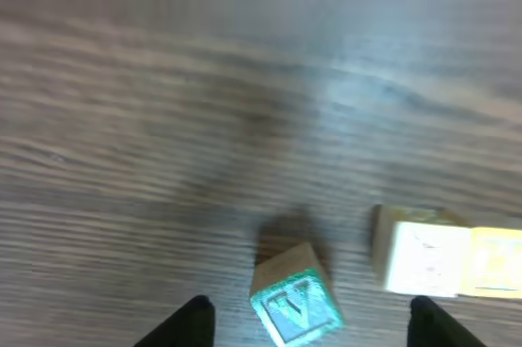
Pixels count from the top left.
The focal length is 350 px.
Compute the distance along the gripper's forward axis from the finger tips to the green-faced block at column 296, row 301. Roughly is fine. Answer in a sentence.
To be level with the green-faced block at column 296, row 301, the gripper must still advance 1 in.
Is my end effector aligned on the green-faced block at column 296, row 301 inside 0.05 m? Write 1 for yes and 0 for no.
1
